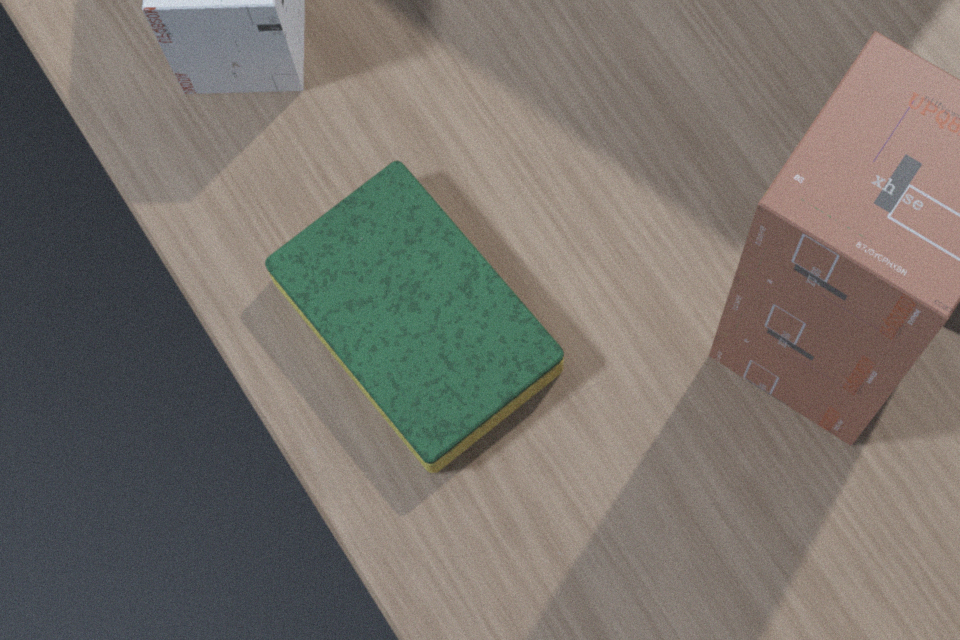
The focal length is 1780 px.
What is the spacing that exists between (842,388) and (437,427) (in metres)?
0.163

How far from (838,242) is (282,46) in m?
0.286

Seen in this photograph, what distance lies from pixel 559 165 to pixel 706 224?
0.229ft

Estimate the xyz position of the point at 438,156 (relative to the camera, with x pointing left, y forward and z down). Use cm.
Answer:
(1.8, 78.8, -7.2)

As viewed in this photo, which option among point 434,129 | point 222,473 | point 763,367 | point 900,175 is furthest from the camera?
point 222,473

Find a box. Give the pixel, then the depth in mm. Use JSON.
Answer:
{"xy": [853, 246], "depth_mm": 569}

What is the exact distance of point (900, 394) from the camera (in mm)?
750

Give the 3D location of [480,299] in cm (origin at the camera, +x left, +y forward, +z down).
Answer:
(0.0, 74.1, -0.9)

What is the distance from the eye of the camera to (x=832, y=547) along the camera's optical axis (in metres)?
0.733

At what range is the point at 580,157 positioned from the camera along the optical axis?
785 millimetres

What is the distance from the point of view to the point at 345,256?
2.457ft

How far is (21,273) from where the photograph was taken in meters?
1.691

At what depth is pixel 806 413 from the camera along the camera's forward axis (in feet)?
2.435

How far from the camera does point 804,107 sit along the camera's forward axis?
31.01 inches

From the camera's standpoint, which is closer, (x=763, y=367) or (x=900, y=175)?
(x=900, y=175)

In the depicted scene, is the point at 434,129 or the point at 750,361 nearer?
the point at 750,361

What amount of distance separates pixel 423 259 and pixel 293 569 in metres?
0.903

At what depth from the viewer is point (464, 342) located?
73.6cm
